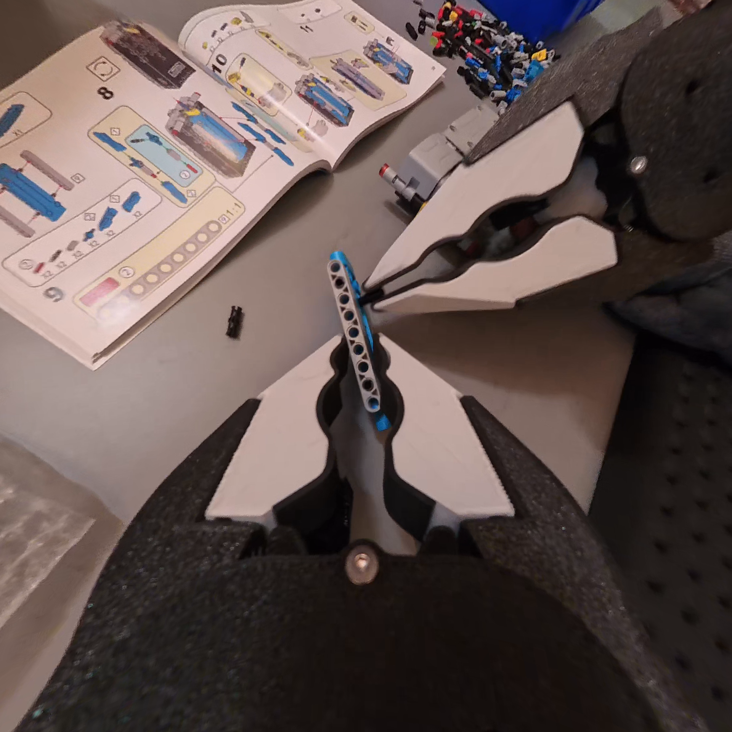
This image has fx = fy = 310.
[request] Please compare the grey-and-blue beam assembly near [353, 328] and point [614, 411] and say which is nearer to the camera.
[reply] grey-and-blue beam assembly near [353, 328]
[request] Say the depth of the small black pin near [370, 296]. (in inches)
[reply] 5.9
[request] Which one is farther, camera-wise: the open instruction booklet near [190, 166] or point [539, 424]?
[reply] point [539, 424]
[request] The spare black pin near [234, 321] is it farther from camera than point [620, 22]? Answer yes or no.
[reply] No.
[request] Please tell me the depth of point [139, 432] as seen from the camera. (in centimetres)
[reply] 13.0
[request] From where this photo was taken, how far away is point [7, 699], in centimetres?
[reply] 9.7
